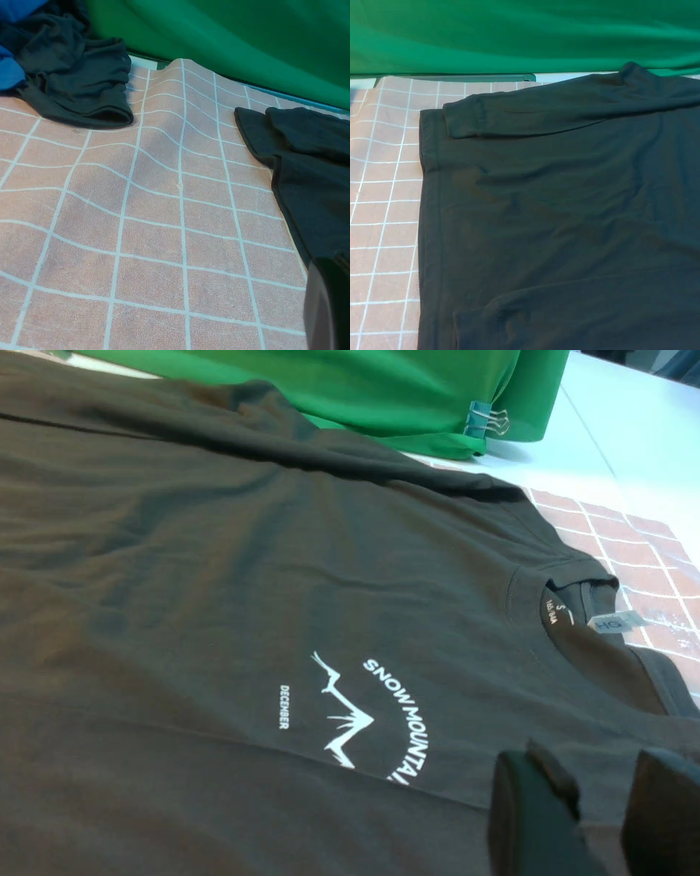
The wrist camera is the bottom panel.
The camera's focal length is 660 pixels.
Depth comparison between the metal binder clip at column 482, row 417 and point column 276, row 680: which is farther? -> metal binder clip at column 482, row 417
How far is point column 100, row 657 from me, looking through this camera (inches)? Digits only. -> 12.2
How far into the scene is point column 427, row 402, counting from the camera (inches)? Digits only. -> 25.2
